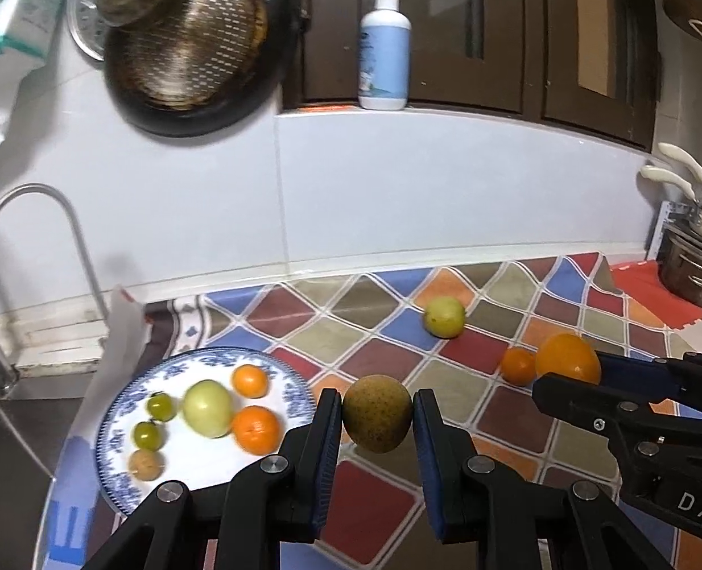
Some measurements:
Depth of point x=609, y=279 from the viewer in mm? Answer in a sentence.

It's 483 millimeters away.

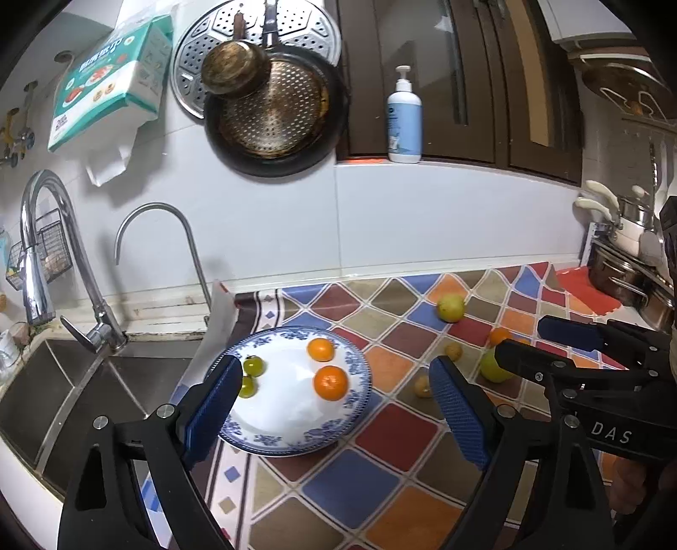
Depth of point x=303, y=476 from the viewer in mm? Answer in a sentence.

It's 201 millimeters away.

